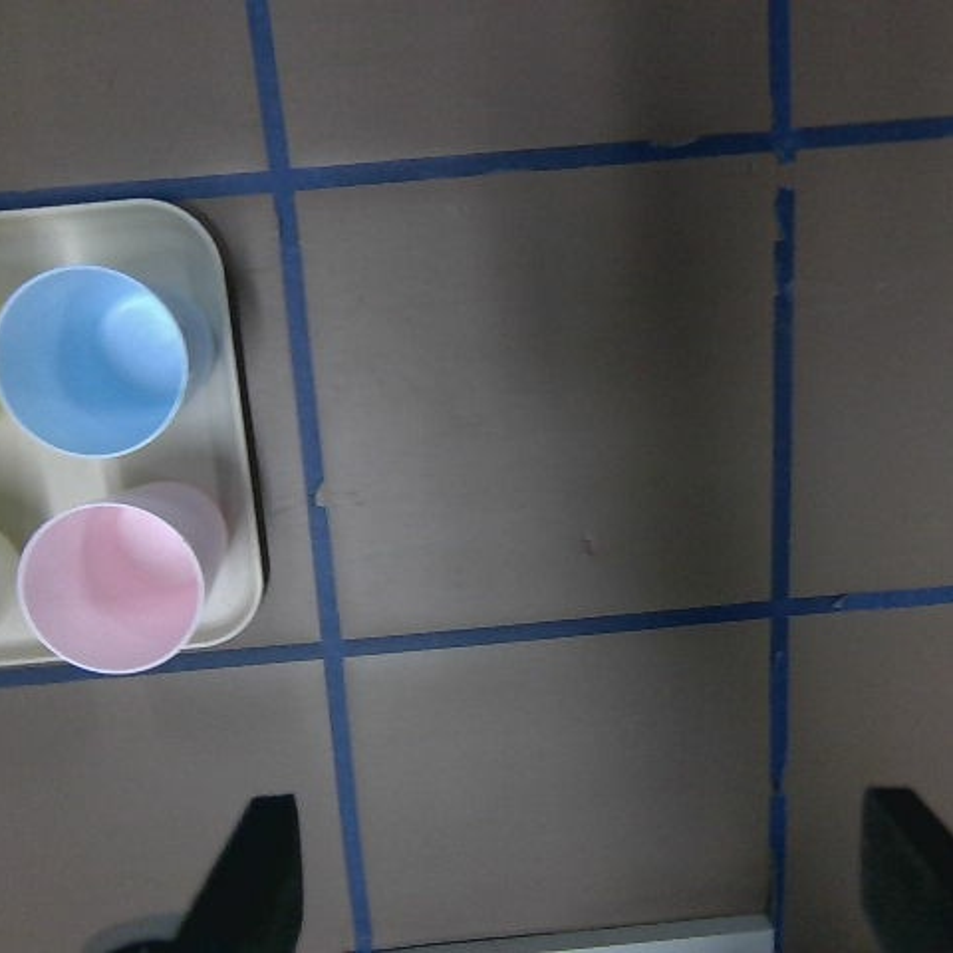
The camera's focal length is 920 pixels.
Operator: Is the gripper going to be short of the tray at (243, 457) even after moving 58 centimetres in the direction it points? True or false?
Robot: False.
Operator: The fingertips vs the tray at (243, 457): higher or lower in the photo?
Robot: Lower.
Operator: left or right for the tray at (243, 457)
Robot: Left.
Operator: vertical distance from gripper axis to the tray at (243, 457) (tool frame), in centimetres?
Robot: Up 3.5 centimetres.
